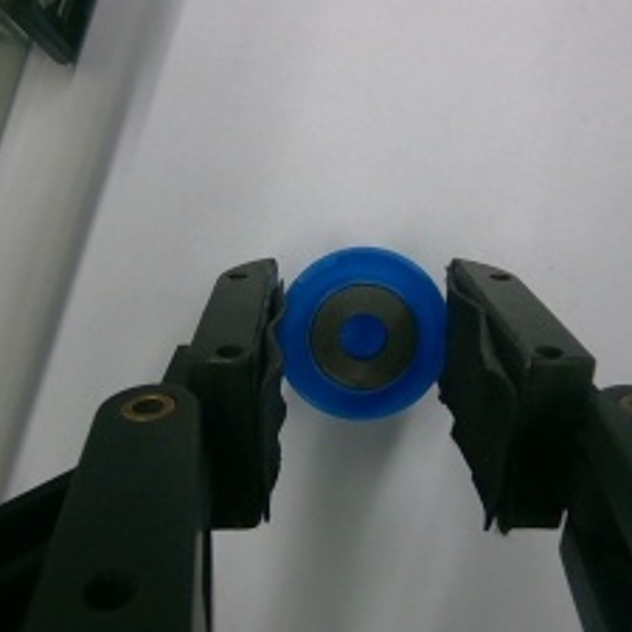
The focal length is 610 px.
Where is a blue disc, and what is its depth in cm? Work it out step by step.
Pixel: (360, 332)
Opposite edges: (362, 248), (362, 417)
Size in pixels = 417 - 248 = 169 px
True size ≈ 2.8 cm
Depth = focal length · true size / size in pixels = 610 · 2.8 / 169 = 10.1 cm
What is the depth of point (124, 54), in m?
0.120
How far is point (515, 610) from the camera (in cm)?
12.5
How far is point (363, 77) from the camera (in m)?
0.122
